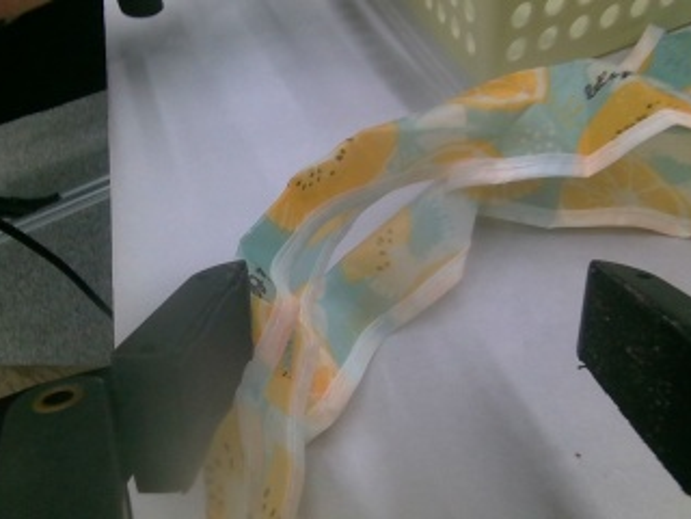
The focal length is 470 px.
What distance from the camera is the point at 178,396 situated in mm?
66

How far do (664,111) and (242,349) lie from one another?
0.137 m

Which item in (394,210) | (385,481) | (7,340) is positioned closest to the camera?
(385,481)

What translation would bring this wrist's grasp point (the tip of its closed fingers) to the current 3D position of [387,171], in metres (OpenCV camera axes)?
(-0.003, -0.033, 0.030)

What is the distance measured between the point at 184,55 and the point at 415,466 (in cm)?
26.6

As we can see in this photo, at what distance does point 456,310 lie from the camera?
0.156 m

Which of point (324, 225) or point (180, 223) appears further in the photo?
point (180, 223)

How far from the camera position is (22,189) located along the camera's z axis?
135.3 centimetres

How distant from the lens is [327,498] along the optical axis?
0.134 m

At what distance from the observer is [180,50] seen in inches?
11.48

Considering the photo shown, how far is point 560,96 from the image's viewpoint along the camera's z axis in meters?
0.150

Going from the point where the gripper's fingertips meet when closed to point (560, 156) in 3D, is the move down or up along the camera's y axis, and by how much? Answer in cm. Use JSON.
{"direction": "up", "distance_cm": 3.8}

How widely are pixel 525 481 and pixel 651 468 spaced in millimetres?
33

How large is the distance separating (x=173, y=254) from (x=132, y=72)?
15.2 cm

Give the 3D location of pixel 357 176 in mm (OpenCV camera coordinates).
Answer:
(4, -24, 138)

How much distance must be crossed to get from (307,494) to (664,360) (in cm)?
10.4

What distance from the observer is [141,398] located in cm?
6.6

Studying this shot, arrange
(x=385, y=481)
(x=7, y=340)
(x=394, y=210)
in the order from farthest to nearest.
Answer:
(x=7, y=340)
(x=394, y=210)
(x=385, y=481)

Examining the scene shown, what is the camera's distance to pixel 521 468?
12.7 centimetres

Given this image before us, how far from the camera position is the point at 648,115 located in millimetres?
135

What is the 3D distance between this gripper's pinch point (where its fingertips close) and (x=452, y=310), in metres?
0.051

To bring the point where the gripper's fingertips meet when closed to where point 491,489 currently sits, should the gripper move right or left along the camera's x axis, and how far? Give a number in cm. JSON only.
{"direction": "right", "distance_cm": 2.4}

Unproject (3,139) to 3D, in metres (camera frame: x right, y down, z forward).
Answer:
(-1.064, -0.374, 1.518)

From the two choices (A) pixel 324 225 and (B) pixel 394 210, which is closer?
(A) pixel 324 225

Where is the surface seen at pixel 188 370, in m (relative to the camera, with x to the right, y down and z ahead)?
(-0.022, 0.016, 0.068)

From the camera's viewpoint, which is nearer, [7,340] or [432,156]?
[432,156]

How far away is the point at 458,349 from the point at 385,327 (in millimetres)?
25
